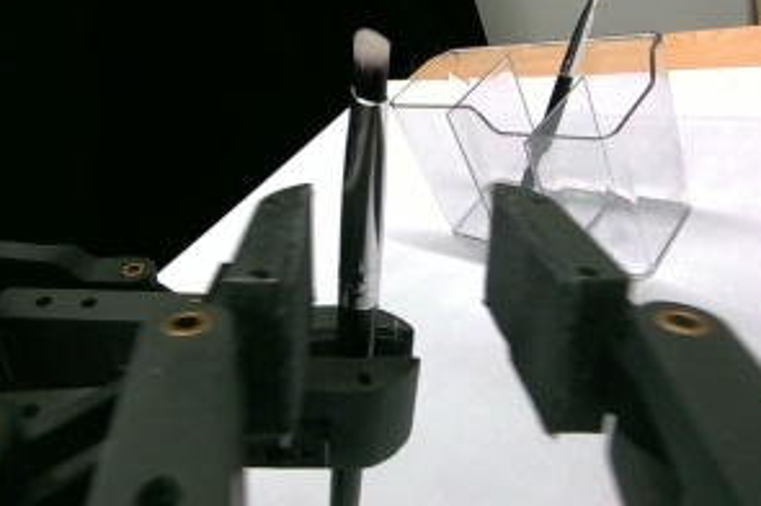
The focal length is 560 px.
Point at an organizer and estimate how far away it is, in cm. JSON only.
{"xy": [594, 153], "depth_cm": 23.7}
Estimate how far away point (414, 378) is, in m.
0.11
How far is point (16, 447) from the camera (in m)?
0.06
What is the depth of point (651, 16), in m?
1.41
